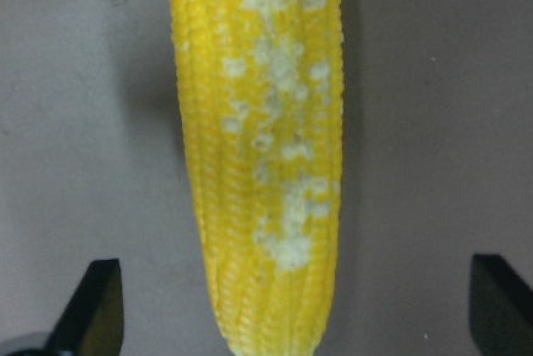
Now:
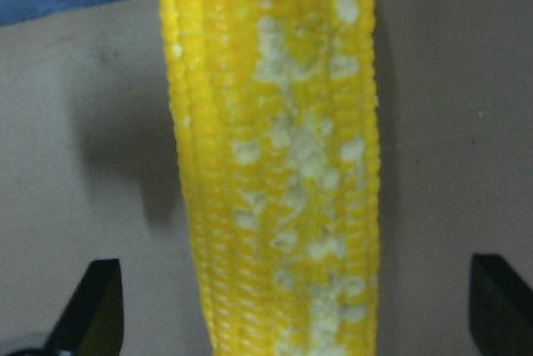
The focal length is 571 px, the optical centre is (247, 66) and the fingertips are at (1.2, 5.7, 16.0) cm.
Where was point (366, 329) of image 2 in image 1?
[329, 226]
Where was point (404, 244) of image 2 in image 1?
[367, 170]
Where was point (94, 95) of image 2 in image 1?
[105, 34]
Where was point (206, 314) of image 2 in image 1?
[197, 213]
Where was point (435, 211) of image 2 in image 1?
[393, 141]
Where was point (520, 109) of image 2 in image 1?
[466, 55]
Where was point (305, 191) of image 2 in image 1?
[280, 101]
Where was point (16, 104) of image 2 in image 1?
[39, 40]
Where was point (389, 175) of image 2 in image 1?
[355, 109]
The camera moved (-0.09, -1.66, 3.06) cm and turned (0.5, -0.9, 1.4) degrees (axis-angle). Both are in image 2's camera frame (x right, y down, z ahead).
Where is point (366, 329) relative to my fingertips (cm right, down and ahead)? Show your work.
In image 1: (329, 226)
Lens distortion: small
Corrected for the turn = (329, 226) rotated by (-0.5, 0.9, -1.4) degrees = (342, 230)
Disparity in y = 230 - 329 = -99 px
Pixels from centre = 230 - 66 = 164 px
Depth = (focal length × move down - pixels from centre × move ahead) / disparity = (571 × (-1.66) - 164 × 3.06) / (-99) = (-947.86 - 501.84) / (-99) = -1449.7 / (-99) = 14.6 cm
Right of the camera = (x - centre x) × depth / focal length = (366 - 247) × 14.6 / 571 = 3.0 cm
Down from the camera = (y - centre y) × depth / focal length = (329 - 66) × 14.6 / 571 = 6.7 cm
From the fingertips = (right, down, depth) - fingertips = (3.0, 6.7, 14.6) - (1.2, 5.7, 16.0) = (1.8, 1.0, -1.4) cm
Between the fingers? yes
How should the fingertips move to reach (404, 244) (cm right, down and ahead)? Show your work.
In image 1: (367, 170)
Lens distortion: small
Corrected for the turn = (367, 170) rotated by (-0.5, 0.9, -1.4) degrees = (379, 172)
Disparity in y = 172 - 244 = -72 px
Pixels from centre = 172 - 66 = 106 px
Depth = (focal length × move down - pixels from centre × move ahead) / disparity = (571 × (-1.66) - 106 × 3.06) / (-72) = (-947.86 - 324.36) / (-72) = -1272.22 / (-72) = 17.7 cm
Right of the camera = (x - centre x) × depth / focal length = (404 - 247) × 17.7 / 571 = 4.9 cm
Down from the camera = (y - centre y) × depth / focal length = (244 - 66) × 17.7 / 571 = 5.5 cm
From the fingertips = (right, down, depth) - fingertips = (4.9, 5.5, 17.7) - (1.2, 5.7, 16.0) = (3.7, -0.2, 1.7) cm
Between the fingers? no
